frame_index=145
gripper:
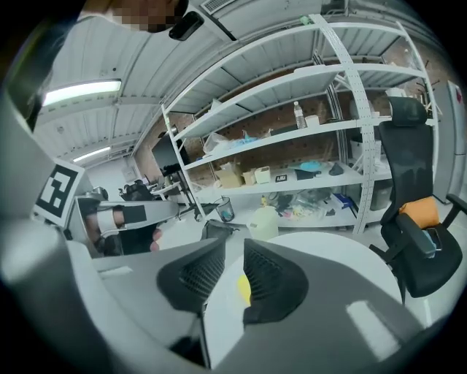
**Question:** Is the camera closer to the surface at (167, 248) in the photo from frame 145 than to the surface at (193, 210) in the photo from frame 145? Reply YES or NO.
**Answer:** YES

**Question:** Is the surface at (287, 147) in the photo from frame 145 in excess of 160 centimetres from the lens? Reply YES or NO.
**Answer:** NO

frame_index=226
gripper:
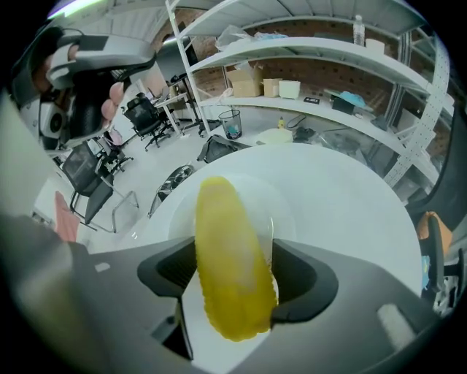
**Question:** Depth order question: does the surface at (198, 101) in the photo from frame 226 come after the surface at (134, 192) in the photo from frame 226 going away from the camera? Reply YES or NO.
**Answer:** NO

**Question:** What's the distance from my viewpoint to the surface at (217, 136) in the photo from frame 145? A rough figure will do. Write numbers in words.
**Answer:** one hundred thirteen centimetres

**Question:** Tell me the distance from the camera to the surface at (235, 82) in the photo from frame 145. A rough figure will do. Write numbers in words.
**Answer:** one hundred four centimetres

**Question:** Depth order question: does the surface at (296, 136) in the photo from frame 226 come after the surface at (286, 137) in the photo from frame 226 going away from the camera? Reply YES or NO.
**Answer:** YES

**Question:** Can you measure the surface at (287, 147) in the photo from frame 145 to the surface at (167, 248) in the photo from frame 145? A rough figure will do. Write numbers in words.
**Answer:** two hundred twenty-seven centimetres

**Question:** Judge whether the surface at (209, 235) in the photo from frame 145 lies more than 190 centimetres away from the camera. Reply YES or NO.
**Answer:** NO

